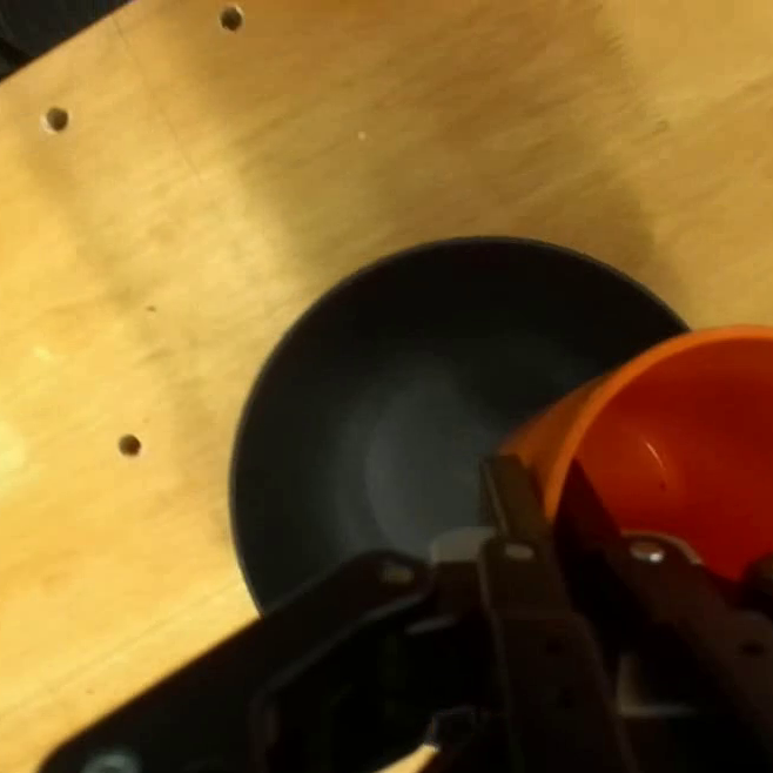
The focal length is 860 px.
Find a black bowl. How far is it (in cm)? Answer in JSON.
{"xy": [457, 336], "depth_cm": 33.5}
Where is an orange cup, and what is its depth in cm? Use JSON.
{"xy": [745, 442], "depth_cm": 22.0}
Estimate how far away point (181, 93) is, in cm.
34.4
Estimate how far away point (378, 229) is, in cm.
34.5
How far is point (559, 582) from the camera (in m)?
0.120
